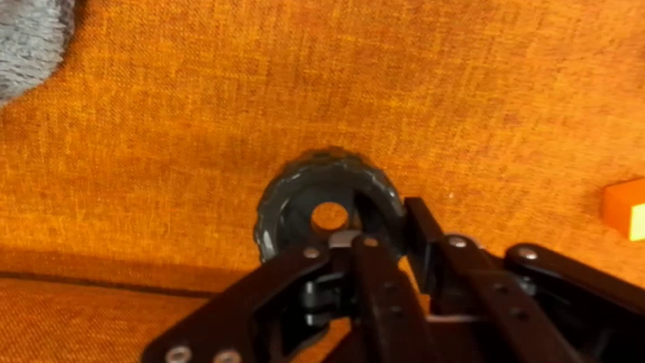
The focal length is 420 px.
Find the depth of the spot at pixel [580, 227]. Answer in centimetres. 28.0 cm or so.
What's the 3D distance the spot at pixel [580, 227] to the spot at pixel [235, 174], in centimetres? Close to 22.8 cm.
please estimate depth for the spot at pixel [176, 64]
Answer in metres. 0.230 m from the camera.
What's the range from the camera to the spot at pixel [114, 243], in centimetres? Looks like 27.9 cm.
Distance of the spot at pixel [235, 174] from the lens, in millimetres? 258 mm or so.
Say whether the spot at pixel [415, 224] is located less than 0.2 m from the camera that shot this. yes
